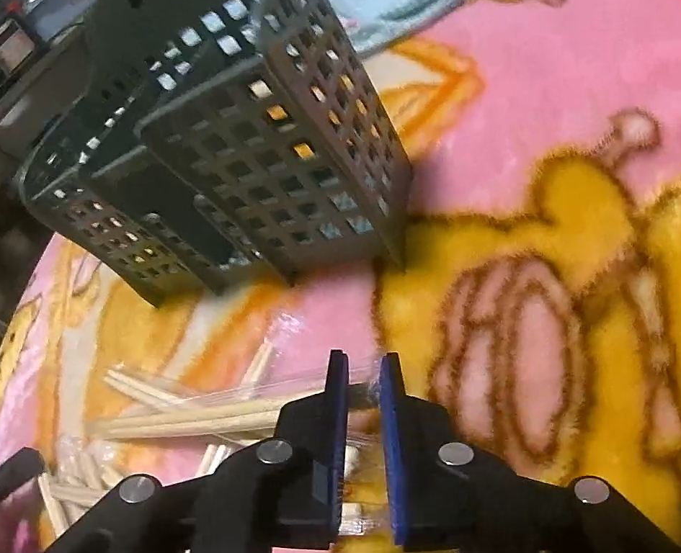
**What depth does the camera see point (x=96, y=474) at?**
~208 mm

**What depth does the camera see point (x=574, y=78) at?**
~195 mm

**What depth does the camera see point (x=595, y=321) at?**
~131 mm

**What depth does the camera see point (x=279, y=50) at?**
~120 mm

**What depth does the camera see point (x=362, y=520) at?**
~124 mm

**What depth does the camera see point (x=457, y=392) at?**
~145 mm

